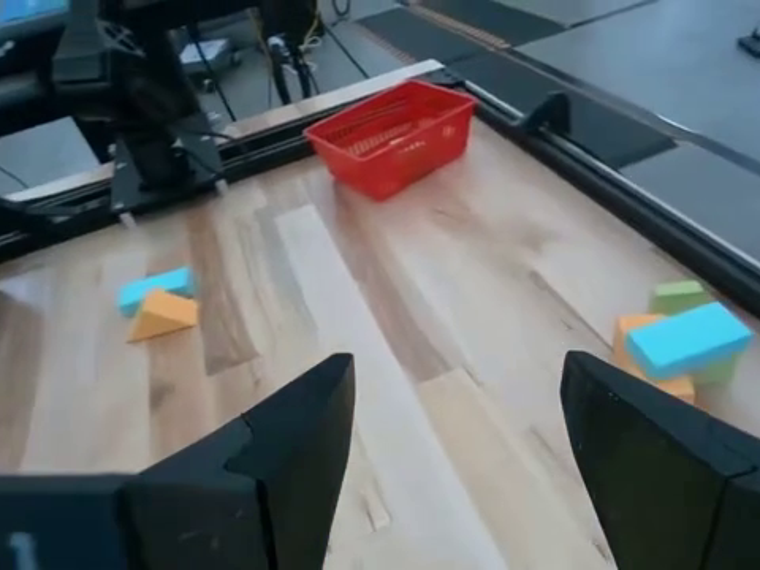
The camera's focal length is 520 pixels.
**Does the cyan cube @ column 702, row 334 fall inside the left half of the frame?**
no

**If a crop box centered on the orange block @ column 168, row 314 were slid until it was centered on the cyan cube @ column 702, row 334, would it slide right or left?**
right

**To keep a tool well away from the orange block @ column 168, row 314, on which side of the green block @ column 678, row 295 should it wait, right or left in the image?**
right

